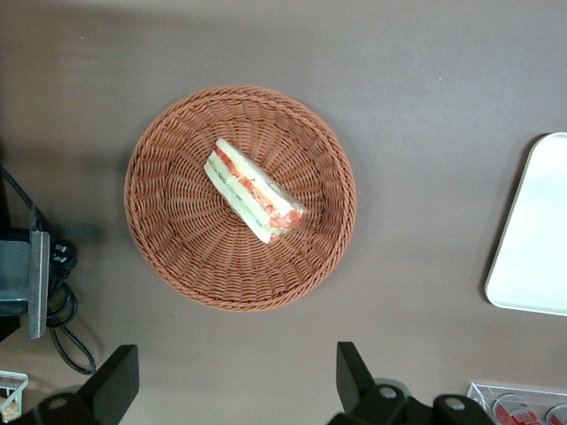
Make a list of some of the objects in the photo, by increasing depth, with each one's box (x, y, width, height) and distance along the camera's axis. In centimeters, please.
wrapped sandwich: [204, 139, 103, 104], 36.8 cm
brown wicker basket: [125, 86, 231, 225], 48.2 cm
white tray: [485, 133, 82, 182], 51.8 cm
clear plastic bin: [467, 382, 100, 43], 58.0 cm

